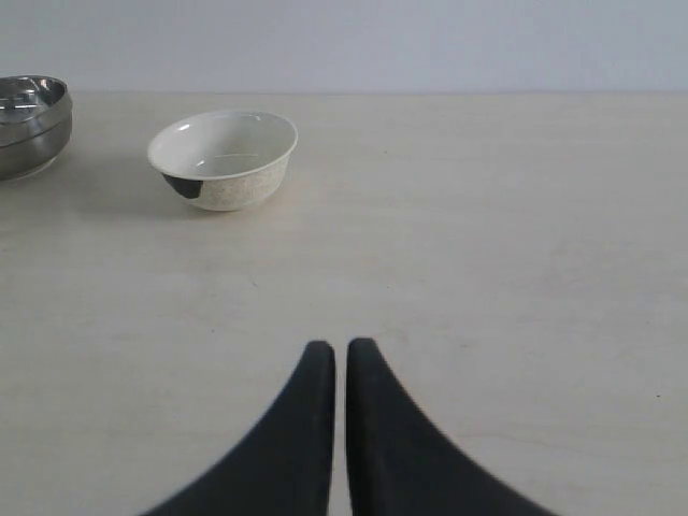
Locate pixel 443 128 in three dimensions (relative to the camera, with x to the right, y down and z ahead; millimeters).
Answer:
(109, -117, 574)

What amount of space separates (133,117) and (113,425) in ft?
1.408

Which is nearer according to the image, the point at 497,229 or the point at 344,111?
the point at 497,229

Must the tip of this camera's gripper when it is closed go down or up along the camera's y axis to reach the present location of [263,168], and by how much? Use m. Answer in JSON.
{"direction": "up", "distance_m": 0.086}

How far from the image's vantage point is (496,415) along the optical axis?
0.295 meters

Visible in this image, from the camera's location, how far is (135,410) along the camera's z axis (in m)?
0.309

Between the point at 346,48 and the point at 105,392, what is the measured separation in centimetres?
46.1

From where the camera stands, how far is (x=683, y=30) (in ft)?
1.890

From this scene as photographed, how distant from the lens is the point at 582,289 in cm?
36.9

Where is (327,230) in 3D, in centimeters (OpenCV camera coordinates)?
(-1.3, -0.5, 43.8)

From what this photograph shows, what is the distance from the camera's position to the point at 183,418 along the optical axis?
0.302 meters

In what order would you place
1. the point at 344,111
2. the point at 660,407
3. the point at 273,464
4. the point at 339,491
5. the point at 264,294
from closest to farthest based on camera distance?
the point at 273,464, the point at 339,491, the point at 660,407, the point at 264,294, the point at 344,111

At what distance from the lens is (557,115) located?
0.586 meters

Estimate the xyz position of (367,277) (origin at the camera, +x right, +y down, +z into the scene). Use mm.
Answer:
(18, 30, 389)

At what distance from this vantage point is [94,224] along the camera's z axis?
1.508 ft

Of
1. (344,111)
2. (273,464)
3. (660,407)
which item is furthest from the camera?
(344,111)

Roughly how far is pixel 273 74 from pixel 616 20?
38.9 centimetres

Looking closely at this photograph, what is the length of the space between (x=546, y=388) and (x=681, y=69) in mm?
483

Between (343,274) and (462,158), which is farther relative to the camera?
(462,158)

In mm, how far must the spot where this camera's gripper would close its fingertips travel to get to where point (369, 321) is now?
236

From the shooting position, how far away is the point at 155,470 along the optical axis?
278mm

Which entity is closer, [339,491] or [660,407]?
[339,491]

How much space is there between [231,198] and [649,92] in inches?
19.93

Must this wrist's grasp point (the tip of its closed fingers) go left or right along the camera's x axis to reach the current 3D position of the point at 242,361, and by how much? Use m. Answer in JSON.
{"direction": "left", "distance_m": 0.062}

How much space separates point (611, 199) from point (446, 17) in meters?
0.276

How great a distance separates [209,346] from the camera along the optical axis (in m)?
0.344

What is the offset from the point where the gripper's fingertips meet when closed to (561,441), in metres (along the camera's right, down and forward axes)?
(0.115, 0.075, 0.161)
